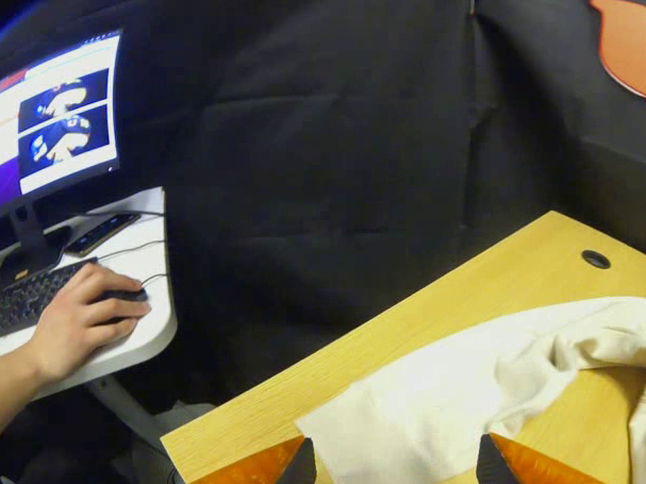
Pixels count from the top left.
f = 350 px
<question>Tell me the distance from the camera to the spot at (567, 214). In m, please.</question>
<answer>0.569m.</answer>
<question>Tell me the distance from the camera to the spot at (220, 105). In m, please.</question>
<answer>0.637m.</answer>
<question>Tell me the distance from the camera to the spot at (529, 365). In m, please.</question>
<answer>0.227m.</answer>
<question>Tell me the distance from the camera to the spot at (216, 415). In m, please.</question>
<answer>0.231m.</answer>
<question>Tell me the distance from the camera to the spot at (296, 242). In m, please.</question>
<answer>0.806m.</answer>
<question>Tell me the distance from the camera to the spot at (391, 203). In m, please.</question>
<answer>0.771m.</answer>
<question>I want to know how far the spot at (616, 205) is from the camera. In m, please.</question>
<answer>0.464m.</answer>
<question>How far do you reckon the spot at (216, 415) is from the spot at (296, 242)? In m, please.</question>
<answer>0.595m.</answer>
